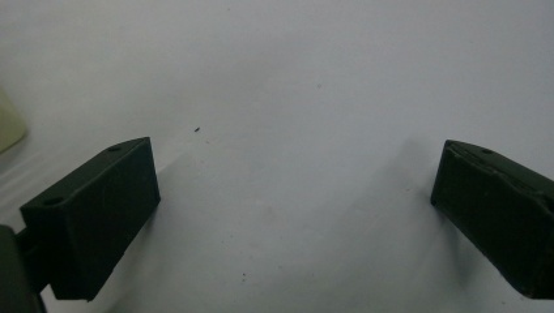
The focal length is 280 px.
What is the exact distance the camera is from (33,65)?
11.6 centimetres

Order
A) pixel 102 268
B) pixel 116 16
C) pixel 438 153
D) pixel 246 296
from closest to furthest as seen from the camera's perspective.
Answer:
pixel 102 268, pixel 246 296, pixel 438 153, pixel 116 16

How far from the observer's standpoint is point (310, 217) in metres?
0.093

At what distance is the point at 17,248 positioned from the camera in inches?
1.98

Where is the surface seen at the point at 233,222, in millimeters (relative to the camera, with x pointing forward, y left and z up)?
(92, 14, -21)

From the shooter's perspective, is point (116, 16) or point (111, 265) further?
point (116, 16)

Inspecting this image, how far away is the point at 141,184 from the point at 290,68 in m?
0.075

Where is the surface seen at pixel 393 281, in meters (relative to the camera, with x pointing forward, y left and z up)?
(0.085, -0.035, -0.038)

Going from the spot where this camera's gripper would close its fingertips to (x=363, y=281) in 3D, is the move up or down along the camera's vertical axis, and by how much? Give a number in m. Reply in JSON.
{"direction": "down", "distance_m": 0.036}

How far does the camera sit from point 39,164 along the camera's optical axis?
98mm

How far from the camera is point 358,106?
0.367 feet

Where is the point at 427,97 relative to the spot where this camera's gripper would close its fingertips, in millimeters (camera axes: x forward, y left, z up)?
(3, -52, 26)

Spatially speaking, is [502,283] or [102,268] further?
[502,283]

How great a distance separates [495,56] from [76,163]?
0.578ft

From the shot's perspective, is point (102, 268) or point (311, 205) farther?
point (311, 205)

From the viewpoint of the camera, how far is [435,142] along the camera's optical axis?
0.106 metres

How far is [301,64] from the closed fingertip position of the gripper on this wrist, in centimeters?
4.2

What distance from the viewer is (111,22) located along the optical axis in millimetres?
127

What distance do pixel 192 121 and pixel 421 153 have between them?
86 mm

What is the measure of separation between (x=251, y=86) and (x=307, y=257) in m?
0.068

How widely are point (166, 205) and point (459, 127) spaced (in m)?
0.112

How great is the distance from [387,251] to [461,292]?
0.024 metres

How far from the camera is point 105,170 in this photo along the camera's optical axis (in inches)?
2.53

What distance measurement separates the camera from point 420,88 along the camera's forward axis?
0.383ft

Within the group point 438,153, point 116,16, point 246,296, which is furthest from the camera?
point 116,16

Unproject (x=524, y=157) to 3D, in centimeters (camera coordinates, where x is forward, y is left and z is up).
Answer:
(10.5, -9.2, 0.0)

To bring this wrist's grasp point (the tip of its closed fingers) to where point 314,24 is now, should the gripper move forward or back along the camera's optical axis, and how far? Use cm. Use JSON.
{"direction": "forward", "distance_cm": 1.9}
